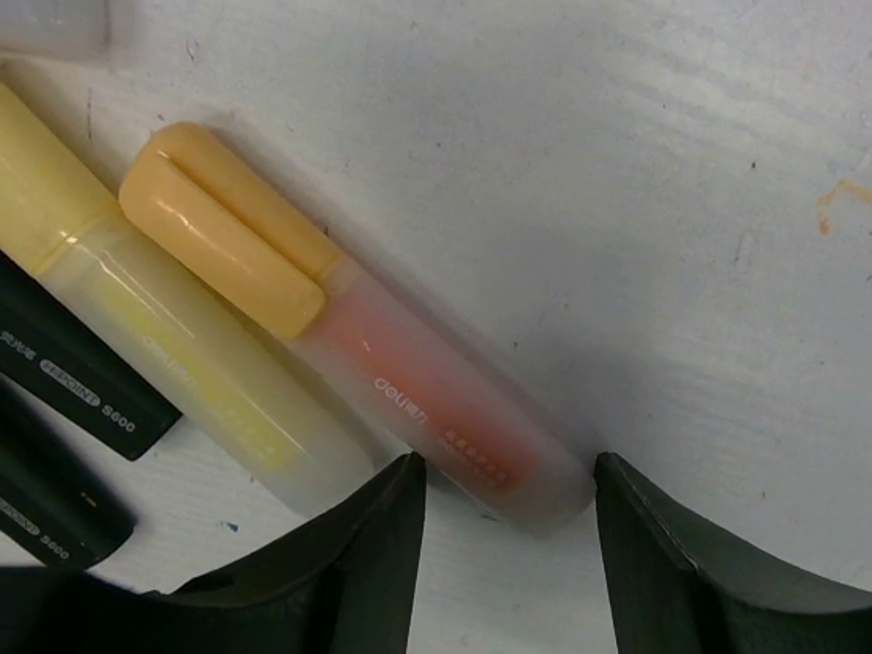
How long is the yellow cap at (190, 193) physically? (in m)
It's about 0.044 metres long.

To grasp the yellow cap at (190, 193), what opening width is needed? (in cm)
About 2.2 centimetres.

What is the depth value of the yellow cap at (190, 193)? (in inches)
4.5 inches.

